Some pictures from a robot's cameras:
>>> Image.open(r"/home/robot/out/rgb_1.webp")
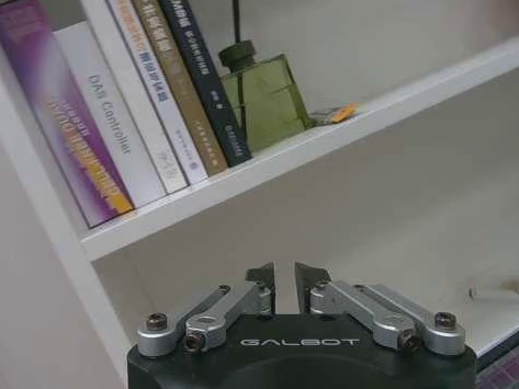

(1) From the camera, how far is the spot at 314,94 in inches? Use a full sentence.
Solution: From where the picture was taken, the spot at 314,94 is about 24.4 inches away.
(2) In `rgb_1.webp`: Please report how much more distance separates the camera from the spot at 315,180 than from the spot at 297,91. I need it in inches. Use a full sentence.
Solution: Seen from the camera, the spot at 315,180 lies further off than the spot at 297,91 by about 6.0 inches.
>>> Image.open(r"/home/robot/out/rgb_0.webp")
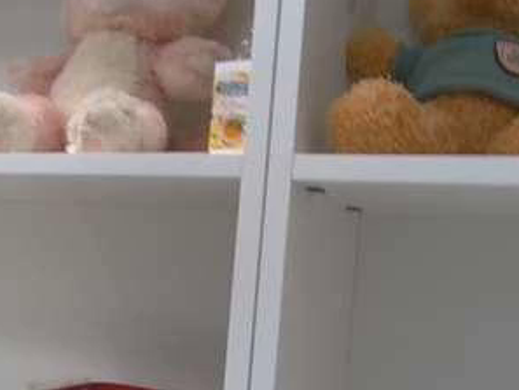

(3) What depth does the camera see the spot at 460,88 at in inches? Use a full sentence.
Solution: The depth at the spot at 460,88 is 22.3 inches.
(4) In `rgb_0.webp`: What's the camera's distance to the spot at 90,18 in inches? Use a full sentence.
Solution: The camera sees the spot at 90,18 at a depth of 28.0 inches.
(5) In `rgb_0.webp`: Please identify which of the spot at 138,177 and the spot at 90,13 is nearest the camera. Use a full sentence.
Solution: Weighing the spot at 138,177 against the spot at 90,13 for camera distance, the nearer is the spot at 138,177.
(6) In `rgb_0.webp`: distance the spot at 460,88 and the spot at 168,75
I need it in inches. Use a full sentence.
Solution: Going straight from the spot at 460,88 to the spot at 168,75 covers 10.7 inches.
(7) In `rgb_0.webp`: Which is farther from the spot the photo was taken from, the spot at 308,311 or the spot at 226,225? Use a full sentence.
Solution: Comparing how far the spot at 308,311 and the spot at 226,225 are from the camera, the farther is the spot at 226,225.
